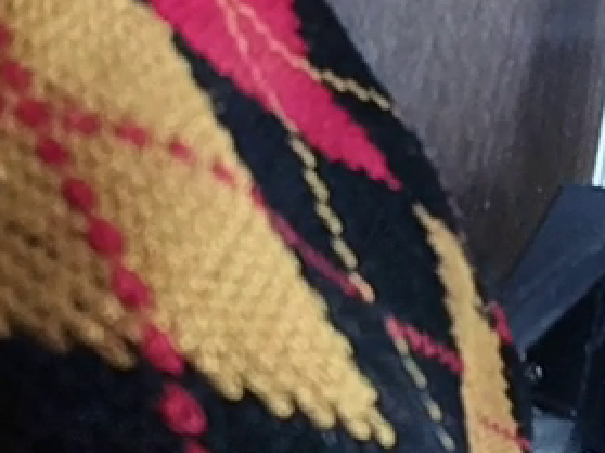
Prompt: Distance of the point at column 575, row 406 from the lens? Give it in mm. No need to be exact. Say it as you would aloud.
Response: one hundred fifty-three millimetres

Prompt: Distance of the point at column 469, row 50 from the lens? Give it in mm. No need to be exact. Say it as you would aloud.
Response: one hundred fifty-six millimetres

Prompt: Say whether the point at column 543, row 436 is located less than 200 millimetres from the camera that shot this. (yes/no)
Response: yes

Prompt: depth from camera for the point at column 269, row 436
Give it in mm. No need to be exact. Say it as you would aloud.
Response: fifty-two millimetres

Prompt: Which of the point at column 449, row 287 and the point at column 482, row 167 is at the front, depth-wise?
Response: the point at column 449, row 287

